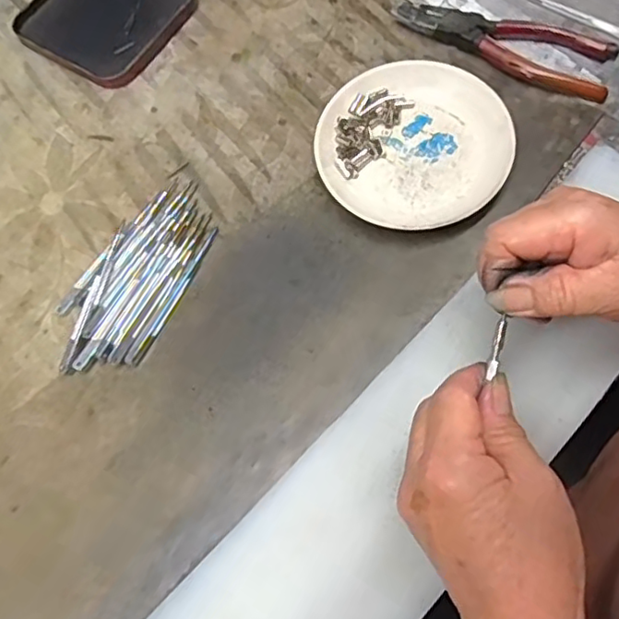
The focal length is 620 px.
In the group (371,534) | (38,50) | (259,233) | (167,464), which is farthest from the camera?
(38,50)

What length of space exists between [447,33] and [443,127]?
2.89 inches

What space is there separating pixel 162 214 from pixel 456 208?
0.590 ft

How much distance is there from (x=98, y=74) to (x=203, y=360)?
0.218 metres

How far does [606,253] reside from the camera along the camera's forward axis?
254 millimetres

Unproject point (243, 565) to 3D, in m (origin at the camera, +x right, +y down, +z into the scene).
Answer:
(-0.031, 0.124, 0.317)

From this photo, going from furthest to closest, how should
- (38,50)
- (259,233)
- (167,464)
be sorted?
(38,50) > (259,233) > (167,464)

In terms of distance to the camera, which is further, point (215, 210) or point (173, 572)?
point (215, 210)

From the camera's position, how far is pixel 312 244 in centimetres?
37.8

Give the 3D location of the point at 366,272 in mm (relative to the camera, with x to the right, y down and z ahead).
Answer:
(35, -22, 368)

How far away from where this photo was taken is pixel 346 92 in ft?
1.296

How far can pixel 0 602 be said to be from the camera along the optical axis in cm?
33.2

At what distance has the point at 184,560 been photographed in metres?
0.326

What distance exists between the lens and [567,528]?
0.236 metres

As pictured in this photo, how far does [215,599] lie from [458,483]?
14.6 centimetres

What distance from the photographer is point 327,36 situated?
431mm

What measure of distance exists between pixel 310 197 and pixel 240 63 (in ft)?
0.391

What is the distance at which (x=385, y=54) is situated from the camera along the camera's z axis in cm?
42.0

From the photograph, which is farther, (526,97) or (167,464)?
(526,97)

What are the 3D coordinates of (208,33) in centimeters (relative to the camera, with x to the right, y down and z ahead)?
(-7.1, -19.7, 44.3)

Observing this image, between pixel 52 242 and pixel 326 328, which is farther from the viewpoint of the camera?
pixel 52 242

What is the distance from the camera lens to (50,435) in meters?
0.360

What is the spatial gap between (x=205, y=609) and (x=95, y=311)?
6.69 inches
